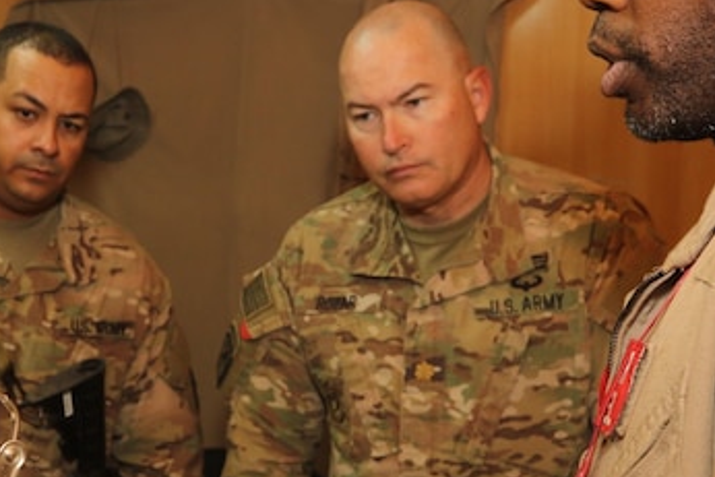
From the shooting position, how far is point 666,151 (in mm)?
3151

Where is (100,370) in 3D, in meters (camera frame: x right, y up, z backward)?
(-0.55, -0.28, -2.49)

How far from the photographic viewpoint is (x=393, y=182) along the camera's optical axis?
2.50 metres

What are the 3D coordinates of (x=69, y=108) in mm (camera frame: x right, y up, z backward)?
(-646, 293, -2649)

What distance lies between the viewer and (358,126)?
2.52 m

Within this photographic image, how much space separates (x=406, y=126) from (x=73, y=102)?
76 cm

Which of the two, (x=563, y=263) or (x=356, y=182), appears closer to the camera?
(x=563, y=263)

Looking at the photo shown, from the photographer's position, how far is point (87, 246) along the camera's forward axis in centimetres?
267

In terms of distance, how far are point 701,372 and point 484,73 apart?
1.87 meters

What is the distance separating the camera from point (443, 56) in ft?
8.30

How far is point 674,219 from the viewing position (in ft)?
10.3

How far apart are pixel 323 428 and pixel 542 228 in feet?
2.10

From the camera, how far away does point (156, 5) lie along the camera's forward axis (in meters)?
3.65

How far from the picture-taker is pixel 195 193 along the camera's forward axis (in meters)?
3.62

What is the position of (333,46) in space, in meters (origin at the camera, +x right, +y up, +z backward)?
(-0.07, 0.54, -3.43)

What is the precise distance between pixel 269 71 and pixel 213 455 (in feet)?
3.70

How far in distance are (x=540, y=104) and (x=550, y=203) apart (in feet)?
2.38

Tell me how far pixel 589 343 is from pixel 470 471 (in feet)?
1.16

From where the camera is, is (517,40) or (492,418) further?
(517,40)

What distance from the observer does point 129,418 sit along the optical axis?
2.59m

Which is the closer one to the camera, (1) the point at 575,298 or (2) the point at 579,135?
(1) the point at 575,298
